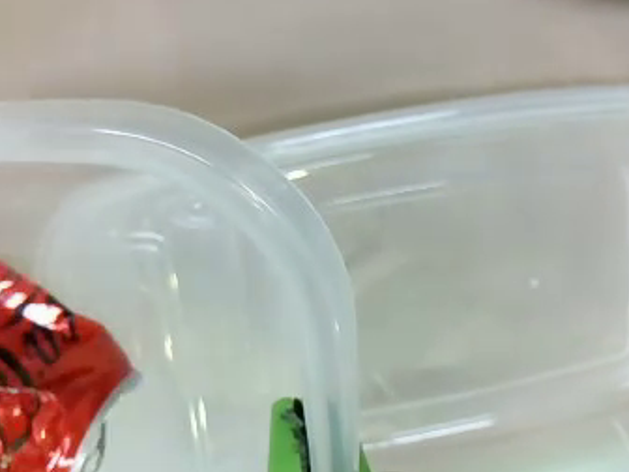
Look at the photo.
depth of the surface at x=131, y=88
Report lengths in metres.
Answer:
0.302
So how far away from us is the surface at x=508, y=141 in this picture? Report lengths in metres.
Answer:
0.325
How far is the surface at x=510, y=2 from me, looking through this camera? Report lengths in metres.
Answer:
0.308
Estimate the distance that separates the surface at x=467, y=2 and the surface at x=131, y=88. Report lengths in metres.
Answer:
0.162
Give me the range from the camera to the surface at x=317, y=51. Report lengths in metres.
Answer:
0.306
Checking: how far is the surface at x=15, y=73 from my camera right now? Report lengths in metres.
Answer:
0.294
